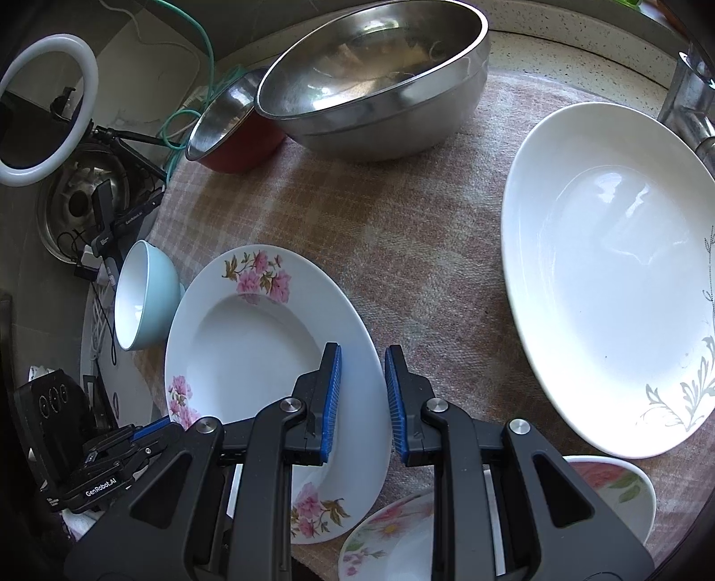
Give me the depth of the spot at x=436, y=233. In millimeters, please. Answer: 142 mm.
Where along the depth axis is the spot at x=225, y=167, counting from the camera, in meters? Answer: 0.201 m.
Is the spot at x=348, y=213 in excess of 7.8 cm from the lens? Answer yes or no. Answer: Yes.
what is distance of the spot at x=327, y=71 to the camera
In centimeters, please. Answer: 15.3 cm.
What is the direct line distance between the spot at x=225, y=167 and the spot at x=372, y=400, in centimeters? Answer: 21.2 cm.
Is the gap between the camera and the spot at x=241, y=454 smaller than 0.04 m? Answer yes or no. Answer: No.
